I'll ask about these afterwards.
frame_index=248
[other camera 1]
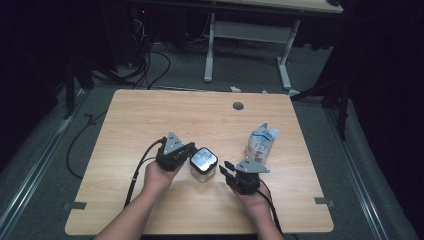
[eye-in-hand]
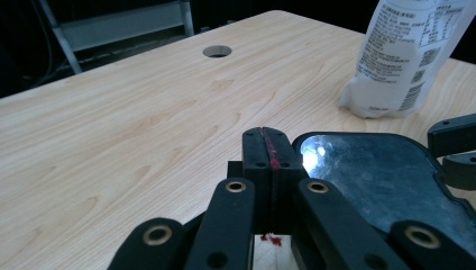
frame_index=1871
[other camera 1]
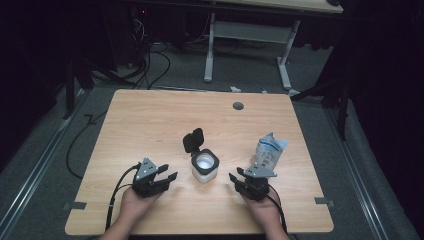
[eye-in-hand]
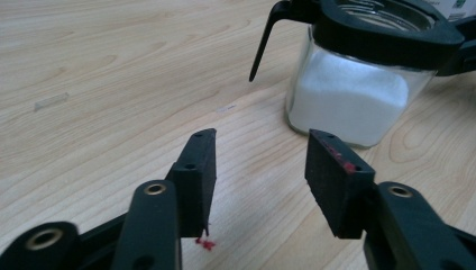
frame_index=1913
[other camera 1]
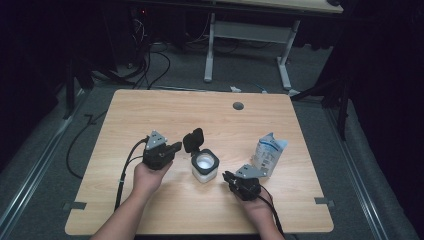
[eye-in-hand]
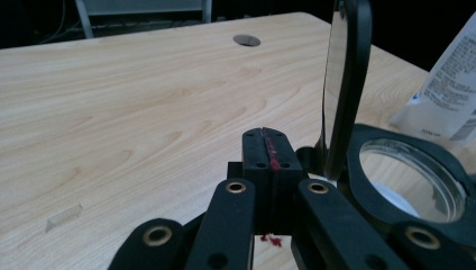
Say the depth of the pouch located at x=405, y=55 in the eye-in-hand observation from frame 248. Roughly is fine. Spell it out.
twenty-two centimetres
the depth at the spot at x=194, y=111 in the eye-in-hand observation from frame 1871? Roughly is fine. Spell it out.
eighteen centimetres
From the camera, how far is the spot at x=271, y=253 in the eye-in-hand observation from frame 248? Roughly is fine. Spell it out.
seventeen centimetres
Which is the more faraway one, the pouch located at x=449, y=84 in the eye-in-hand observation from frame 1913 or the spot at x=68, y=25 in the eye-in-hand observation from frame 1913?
the spot at x=68, y=25 in the eye-in-hand observation from frame 1913
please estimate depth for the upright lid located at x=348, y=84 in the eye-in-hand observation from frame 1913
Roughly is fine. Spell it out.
eight centimetres
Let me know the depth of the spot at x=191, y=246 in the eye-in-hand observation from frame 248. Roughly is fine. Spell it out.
six centimetres
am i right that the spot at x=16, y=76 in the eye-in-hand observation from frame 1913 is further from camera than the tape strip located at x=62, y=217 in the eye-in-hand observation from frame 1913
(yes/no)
yes
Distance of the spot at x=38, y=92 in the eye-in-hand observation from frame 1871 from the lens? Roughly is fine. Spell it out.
eighteen centimetres
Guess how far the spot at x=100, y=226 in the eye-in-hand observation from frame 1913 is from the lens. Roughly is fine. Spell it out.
seventeen centimetres
